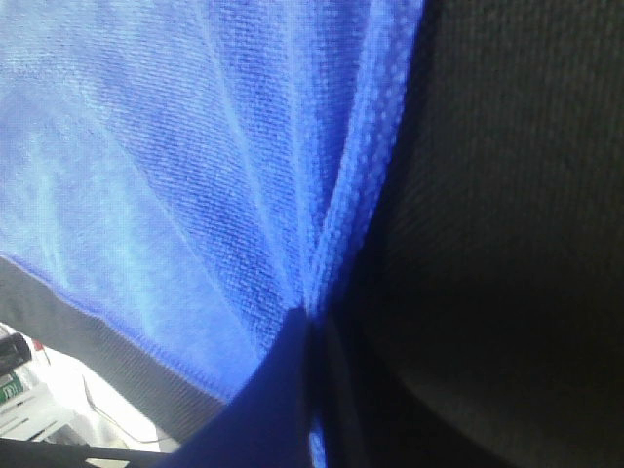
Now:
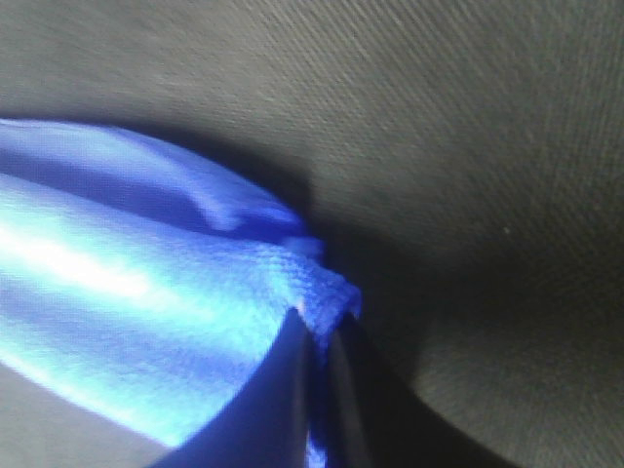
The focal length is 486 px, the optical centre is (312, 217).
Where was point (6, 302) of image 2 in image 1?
out of view
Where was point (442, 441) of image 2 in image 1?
on the gripper
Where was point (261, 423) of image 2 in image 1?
on the gripper
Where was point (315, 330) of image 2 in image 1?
on the gripper
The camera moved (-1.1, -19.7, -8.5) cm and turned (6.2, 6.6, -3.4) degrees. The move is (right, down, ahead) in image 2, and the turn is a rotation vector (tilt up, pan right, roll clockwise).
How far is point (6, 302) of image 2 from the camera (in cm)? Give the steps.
Match in image 1: out of view, so can't triangulate
Depth ≈ 18.8 cm
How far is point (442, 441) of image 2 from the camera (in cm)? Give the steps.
Match in image 1: it moves with the camera, so can't triangulate
Depth ≈ 6.5 cm
